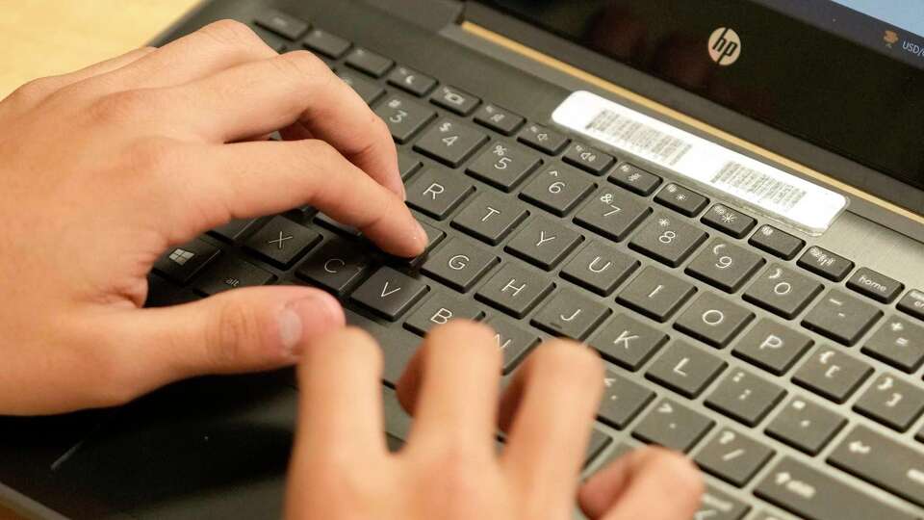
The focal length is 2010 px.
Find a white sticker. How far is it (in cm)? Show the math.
Position in the image: (702, 163)
Opposite edges: (560, 105), (837, 215)
Size in pixels = √((837 - 560)² + (215 - 105)²) = 298 px
Actual size ≈ 8.9 cm
Depth = focal length × actual size / size in pixels = 2010 × 8.9 / 298 = 60.0 cm
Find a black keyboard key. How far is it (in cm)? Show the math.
Position in the image: (230, 276)
Opposite edges: (193, 280), (274, 275)
Size in pixels = √((274 - 193)² + (280 - 275)²) = 81 px
Actual size ≈ 2.3 cm
Depth = focal length × actual size / size in pixels = 2010 × 2.3 / 81 = 57.1 cm
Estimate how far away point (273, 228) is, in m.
0.58
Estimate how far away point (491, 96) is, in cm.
62.2
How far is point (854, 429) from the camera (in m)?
0.52
